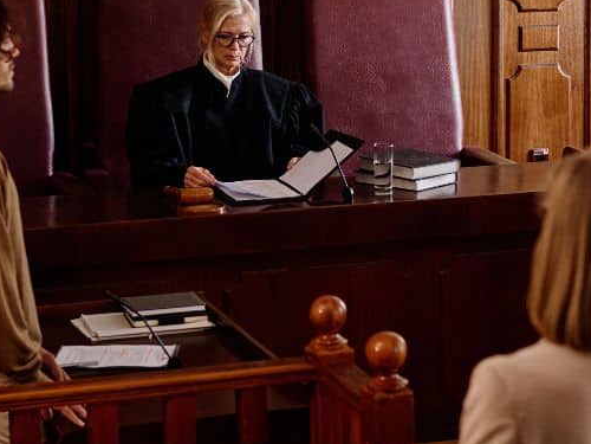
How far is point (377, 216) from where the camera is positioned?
5270mm

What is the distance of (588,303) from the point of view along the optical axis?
2153 millimetres

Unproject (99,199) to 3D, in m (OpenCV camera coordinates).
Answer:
(-0.60, -0.07, 5.41)

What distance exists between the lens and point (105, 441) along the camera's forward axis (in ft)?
10.5

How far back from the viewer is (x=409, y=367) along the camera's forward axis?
5348mm

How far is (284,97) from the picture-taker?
5720 millimetres

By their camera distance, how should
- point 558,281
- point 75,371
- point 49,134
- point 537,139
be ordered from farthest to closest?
1. point 537,139
2. point 49,134
3. point 75,371
4. point 558,281

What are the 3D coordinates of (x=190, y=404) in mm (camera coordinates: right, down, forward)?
(-192, 335, 3223)

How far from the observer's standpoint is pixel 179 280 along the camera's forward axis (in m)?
5.13

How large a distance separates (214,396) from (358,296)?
1.62 metres

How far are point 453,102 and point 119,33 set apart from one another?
1.30m

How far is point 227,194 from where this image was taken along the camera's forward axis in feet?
17.3

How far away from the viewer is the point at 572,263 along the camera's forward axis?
216cm

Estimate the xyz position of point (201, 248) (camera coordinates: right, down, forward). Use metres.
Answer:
(-0.27, 0.08, 5.11)

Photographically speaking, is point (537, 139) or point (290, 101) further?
point (537, 139)

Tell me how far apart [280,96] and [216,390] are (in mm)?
2473

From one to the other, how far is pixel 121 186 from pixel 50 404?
2.55m

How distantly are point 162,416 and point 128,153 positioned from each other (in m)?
2.27

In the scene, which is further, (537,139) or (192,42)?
(537,139)

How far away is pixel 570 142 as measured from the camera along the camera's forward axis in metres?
7.54

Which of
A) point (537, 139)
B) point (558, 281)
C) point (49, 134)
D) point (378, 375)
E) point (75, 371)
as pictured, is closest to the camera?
point (558, 281)

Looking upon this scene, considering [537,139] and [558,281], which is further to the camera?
[537,139]

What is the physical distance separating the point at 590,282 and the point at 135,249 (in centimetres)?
301
